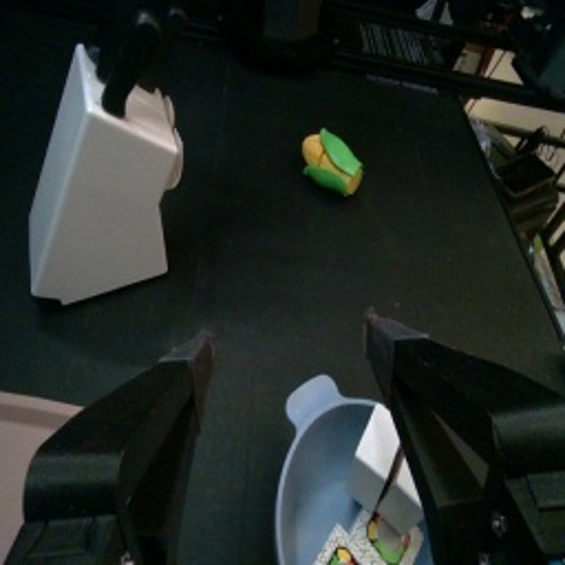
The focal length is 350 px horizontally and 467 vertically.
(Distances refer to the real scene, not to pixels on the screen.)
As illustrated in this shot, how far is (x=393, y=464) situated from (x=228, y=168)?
339 mm

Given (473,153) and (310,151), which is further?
(473,153)

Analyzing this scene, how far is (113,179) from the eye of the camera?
278mm

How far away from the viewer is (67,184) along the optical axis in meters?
0.27

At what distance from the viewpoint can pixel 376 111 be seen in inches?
22.35

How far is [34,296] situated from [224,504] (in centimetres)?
23.5

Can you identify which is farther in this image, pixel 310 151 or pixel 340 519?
pixel 310 151

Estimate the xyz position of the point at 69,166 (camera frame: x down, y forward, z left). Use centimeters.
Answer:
(-6.8, 26.4, 16.5)

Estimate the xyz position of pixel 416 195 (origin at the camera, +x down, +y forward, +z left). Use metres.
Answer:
(-0.094, 0.484, -0.185)

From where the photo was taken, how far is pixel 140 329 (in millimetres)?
330

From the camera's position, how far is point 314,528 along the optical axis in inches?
10.00

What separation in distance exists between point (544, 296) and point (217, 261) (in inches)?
15.80

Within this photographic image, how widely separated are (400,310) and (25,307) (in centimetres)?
38.0

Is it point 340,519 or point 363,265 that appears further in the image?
point 363,265

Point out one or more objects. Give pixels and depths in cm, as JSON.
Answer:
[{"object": "grey bowl", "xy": [327, 442], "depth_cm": 25.4}]

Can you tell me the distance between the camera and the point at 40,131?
0.43 m

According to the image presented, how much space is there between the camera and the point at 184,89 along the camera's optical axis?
51.9 cm

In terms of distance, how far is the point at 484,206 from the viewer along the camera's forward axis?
0.49 meters
